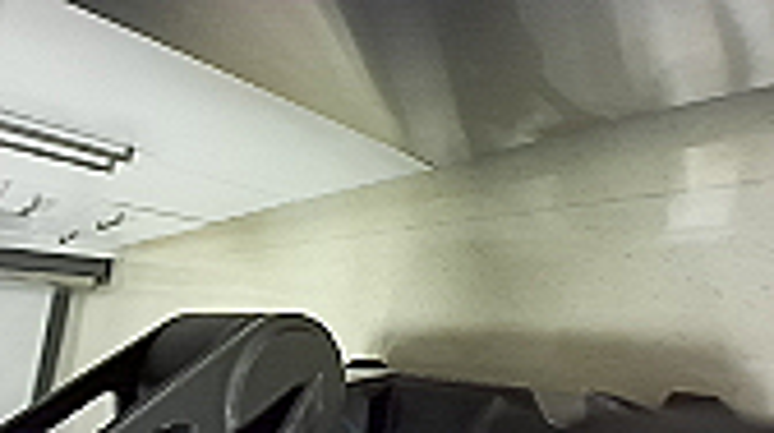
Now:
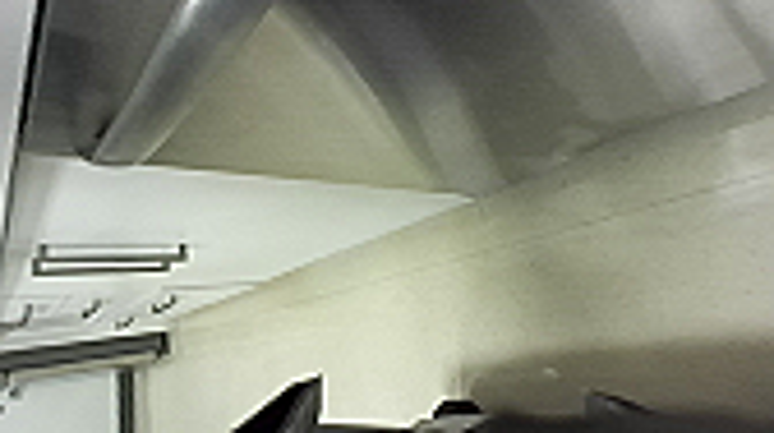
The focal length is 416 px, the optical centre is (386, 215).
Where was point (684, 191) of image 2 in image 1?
[622, 194]
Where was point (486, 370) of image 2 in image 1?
[406, 338]
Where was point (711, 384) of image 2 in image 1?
[604, 378]
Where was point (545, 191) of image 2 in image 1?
[499, 174]
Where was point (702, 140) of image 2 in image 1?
[649, 149]
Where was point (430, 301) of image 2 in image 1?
[370, 265]
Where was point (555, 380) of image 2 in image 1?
[465, 354]
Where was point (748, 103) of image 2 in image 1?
[697, 121]
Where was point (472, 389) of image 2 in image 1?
[389, 353]
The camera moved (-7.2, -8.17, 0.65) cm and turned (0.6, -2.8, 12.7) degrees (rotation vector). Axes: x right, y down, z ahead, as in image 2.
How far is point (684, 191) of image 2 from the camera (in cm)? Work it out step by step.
Same point in image 1: (622, 194)
Lens distortion: small
Without the rotation = (622, 194) rotated by (-0.6, 2.8, -12.7) degrees = (639, 143)
Parallax in y = 143 − 191 = -48 px
Pixels from centre = 143 − 215 = -72 px
Depth = (focal length × move down − pixels from centre × move ahead) ÷ parallax = (416 × (-8.17) − (-72) × 0.65) ÷ (-48) = (-3398.72 − (-46.8)) ÷ (-48) = -3351.92 ÷ (-48) = 69.8 cm
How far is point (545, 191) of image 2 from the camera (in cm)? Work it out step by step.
Same point in image 1: (499, 174)
Lens distortion: small
Without the rotation = (499, 174) rotated by (-0.6, 2.8, -12.7) degrees = (509, 151)
Parallax in y = 151 − 191 = -40 px
Pixels from centre = 151 − 215 = -64 px
Depth = (focal length × move down − pixels from centre × move ahead) ÷ parallax = (416 × (-8.17) − (-64) × 0.65) ÷ (-40) = (-3398.72 − (-41.6)) ÷ (-40) = -3357.12 ÷ (-40) = 83.9 cm
